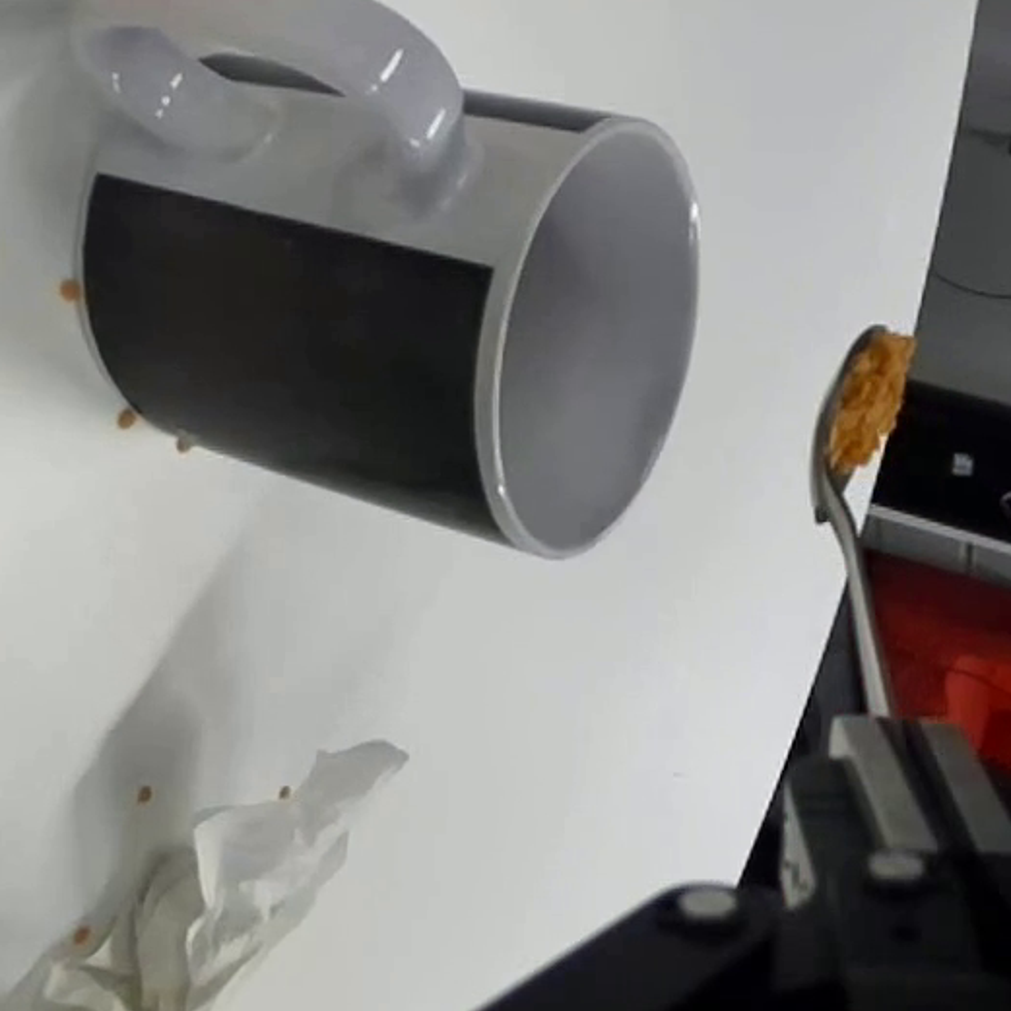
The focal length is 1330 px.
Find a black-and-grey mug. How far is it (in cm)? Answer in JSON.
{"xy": [394, 251], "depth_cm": 23.3}
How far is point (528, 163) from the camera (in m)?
0.230
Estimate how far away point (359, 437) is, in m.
0.252
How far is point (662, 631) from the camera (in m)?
0.632
